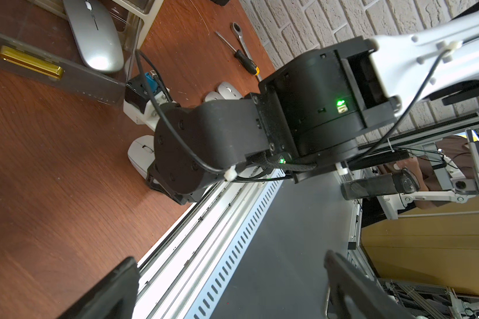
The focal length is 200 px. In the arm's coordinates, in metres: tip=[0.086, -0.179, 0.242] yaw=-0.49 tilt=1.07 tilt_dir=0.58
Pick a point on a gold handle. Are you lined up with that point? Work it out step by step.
Gold handle: at (11, 54)
Spot straight below the gripper: (118, 247)
Gap right in the picture ≈ -0.146 m
Gap up in the picture ≈ 0.172 m
Picture right, in the arm's axes = (cos(yaw), sin(yaw)) = (cos(-0.49), sin(-0.49)) = (0.882, -0.471)
Picture up, in the arm's axes = (-sin(yaw), cos(yaw)) = (0.471, 0.882)
Move = gap right × picture right + gap up × picture up = -0.146 × (0.882, -0.471) + 0.172 × (0.471, 0.882) = (-0.048, 0.220) m
Target = tip + move = (0.086, -0.179) + (-0.048, 0.220) = (0.038, 0.041) m
Length of the move = √((-0.048)² + 0.220²) = 0.225 m
Lined up (within 0.02 m)? 0.225 ≥ 0.02, so no
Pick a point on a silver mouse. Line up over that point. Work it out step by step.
Silver mouse: at (94, 32)
Spot straight below the gripper: (118, 247)
Gap right in the picture ≈ -0.093 m
Gap up in the picture ≈ 0.254 m
Picture right, in the arm's axes = (cos(yaw), sin(yaw)) = (cos(-0.49), sin(-0.49)) = (0.882, -0.471)
Picture up, in the arm's axes = (-sin(yaw), cos(yaw)) = (0.471, 0.882)
Move = gap right × picture right + gap up × picture up = -0.093 × (0.882, -0.471) + 0.254 × (0.471, 0.882) = (0.038, 0.268) m
Target = tip + move = (0.086, -0.179) + (0.038, 0.268) = (0.124, 0.089) m
Length of the move = √(0.038² + 0.268²) = 0.271 m
Lined up before moving (within 0.02 m)? 0.271 ≥ 0.02, so no
